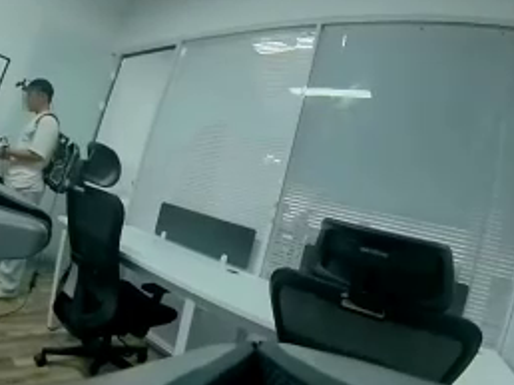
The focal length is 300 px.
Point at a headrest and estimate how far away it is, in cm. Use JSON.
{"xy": [385, 270], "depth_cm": 59.0}
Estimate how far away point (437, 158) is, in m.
1.384
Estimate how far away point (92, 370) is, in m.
1.346
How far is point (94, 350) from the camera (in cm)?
149.8
